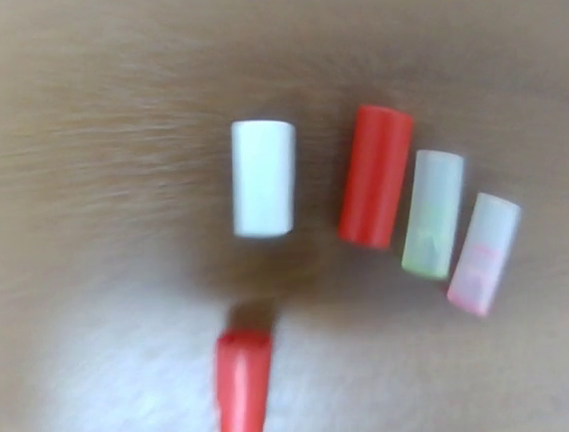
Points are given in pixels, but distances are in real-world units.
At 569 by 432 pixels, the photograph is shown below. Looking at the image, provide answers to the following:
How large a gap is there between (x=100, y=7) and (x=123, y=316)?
10.9cm

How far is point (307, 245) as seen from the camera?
0.131 metres

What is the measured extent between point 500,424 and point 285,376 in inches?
3.82

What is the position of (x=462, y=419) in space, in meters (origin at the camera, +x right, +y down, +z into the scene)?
(0.073, 0.077, 0.139)

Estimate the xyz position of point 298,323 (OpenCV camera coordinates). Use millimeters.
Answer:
(5, 35, 134)

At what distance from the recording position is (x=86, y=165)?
128mm

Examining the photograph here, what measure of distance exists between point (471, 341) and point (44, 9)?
198mm

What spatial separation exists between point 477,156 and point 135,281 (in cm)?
12.2

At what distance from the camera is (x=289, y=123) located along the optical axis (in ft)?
0.417

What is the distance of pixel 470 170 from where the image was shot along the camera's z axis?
0.129 meters

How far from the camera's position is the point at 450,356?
13.6 cm

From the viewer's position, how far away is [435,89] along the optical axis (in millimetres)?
126

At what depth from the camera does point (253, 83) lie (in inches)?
4.95

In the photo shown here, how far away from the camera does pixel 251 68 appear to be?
125 millimetres

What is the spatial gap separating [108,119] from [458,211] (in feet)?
0.389

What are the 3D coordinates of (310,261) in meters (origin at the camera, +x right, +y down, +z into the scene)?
(0.008, 0.014, 0.132)

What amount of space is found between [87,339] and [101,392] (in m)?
0.022

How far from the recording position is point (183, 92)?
12.6 centimetres
